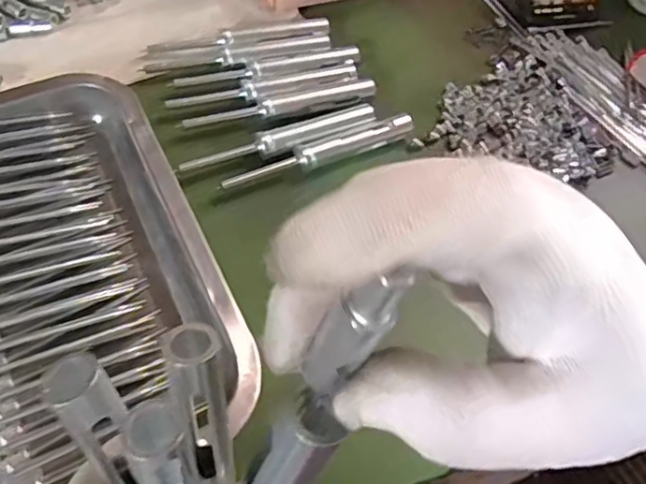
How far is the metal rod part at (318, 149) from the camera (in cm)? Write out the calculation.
Endpoints: (220, 184), (413, 123)
True size ≈ 13.8 cm
Apparent size = √((413 − 220)² + (184 − 123)²) = 202 px
Focal length ≈ 620 px
Depth = focal length × true size ÷ apparent size = 620 × 13.8 ÷ 202 = 42.4 cm
